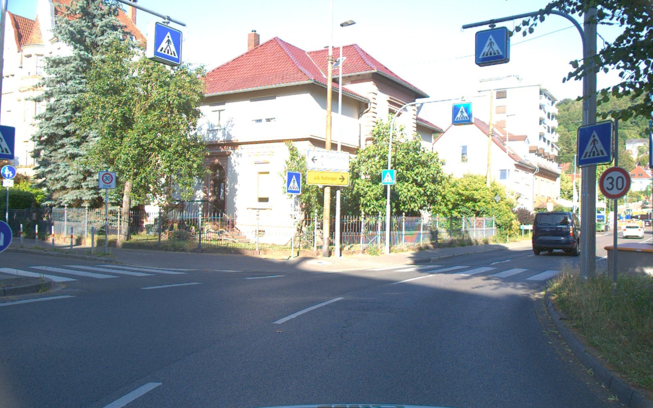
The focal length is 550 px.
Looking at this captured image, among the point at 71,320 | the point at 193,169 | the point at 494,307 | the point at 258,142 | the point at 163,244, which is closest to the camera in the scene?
the point at 71,320

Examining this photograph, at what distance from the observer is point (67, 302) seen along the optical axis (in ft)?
31.4

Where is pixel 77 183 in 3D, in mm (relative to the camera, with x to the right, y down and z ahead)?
(-13158, -854, 28376)

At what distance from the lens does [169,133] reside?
22506mm

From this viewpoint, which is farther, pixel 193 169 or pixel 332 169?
pixel 193 169

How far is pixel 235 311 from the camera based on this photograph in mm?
8867

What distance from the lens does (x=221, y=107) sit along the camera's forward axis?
93.7 feet

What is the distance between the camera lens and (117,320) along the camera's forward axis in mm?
8009

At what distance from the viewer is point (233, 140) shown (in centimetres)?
2790

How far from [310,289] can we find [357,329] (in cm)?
449

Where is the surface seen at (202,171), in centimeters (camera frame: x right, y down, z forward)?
(-565, -122, 2395)

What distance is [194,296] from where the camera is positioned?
10524mm

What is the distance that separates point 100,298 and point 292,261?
9.92 m

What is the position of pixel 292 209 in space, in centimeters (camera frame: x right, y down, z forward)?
(-185, 38, 2572)

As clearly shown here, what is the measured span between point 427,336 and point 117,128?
21482 millimetres

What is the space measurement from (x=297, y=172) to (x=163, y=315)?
14.3m

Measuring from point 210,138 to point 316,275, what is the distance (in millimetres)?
15124

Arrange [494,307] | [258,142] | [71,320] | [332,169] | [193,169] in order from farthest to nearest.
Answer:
[258,142] → [193,169] → [332,169] → [494,307] → [71,320]

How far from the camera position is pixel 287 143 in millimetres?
26076

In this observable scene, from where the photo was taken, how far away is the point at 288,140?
25711mm

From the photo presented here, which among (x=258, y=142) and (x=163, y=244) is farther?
(x=258, y=142)

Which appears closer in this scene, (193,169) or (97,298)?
(97,298)

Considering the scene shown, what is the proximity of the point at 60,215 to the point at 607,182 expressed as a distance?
2695 centimetres
